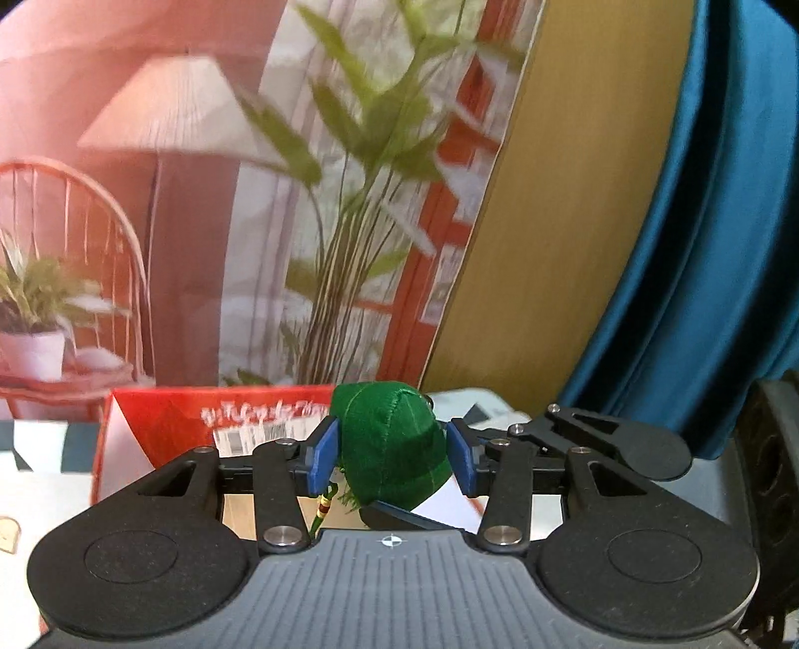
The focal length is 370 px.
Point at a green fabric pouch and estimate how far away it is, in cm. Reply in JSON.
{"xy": [390, 441], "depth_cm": 13.8}
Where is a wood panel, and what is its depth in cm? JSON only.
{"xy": [564, 224], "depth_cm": 58.5}
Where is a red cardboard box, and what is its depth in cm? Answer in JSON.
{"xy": [209, 429], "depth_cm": 34.0}
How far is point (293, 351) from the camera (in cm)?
60.6
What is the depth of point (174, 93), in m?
0.326
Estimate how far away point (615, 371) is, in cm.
61.9
